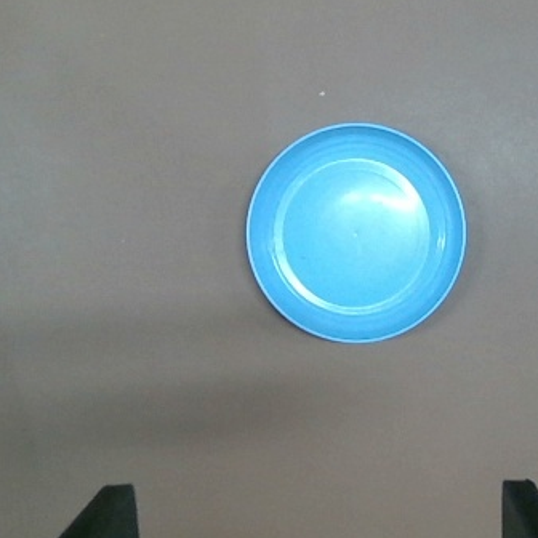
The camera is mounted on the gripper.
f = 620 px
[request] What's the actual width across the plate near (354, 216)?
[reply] Approximately 0.198 m.
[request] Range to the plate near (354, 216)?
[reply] Approximately 0.574 m.
